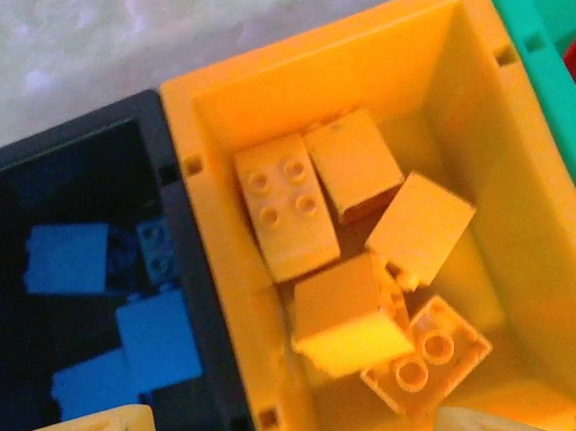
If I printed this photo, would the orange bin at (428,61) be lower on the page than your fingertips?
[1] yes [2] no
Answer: 2
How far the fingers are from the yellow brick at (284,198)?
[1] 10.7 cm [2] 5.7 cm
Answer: 1
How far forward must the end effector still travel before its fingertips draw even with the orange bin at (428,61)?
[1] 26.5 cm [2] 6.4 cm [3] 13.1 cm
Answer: 3
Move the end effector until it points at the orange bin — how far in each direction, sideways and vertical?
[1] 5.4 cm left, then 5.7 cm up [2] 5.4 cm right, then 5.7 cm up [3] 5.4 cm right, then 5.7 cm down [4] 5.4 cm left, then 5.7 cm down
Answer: 2
